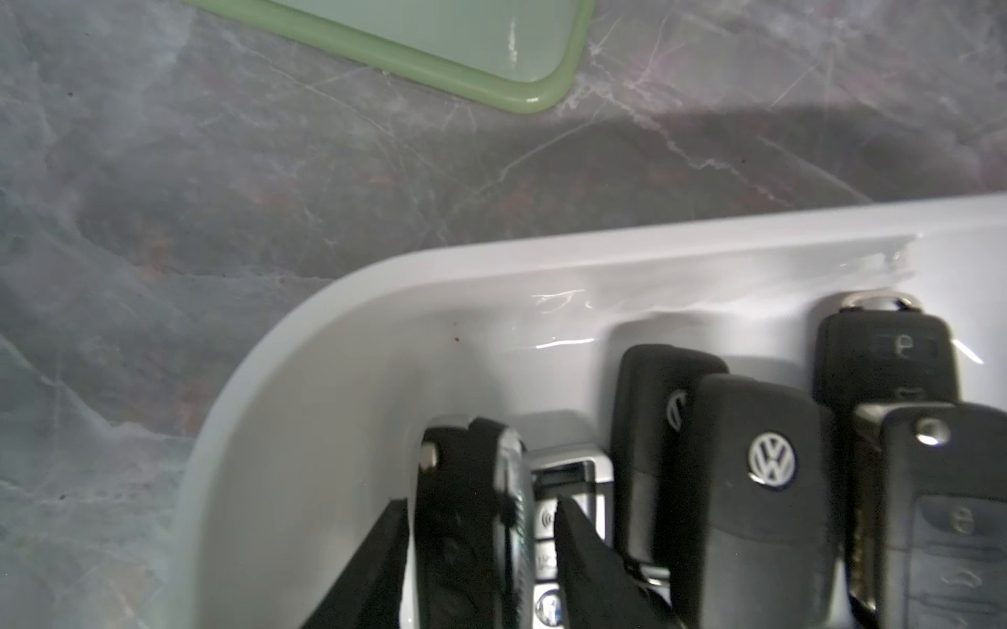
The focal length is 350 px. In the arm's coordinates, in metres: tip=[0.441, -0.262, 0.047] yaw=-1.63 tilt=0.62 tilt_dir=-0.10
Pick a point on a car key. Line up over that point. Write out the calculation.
Car key: pixel (462, 491)
Going straight down, the gripper lands at: (488, 515)
Error right in the picture ≈ -0.007 m
Error up in the picture ≈ 0.009 m
Picture right, in the arm's axes = (cos(yaw), sin(yaw)) = (cos(-1.63), sin(-1.63)) = (-0.059, -0.998)
Picture up, in the arm's axes = (-sin(yaw), cos(yaw)) = (0.998, -0.059)
Move = error right · picture right + error up · picture up = -0.007 · (-0.059, -0.998) + 0.009 · (0.998, -0.059) = (0.009, 0.006) m
Goal = tip + move = (0.441, -0.262) + (0.009, 0.006) = (0.450, -0.256) m
Length of the move = √(0.009² + 0.006²) = 0.011 m
Lined up before the move (within 0.02 m)? 0.011 < 0.02, so yes
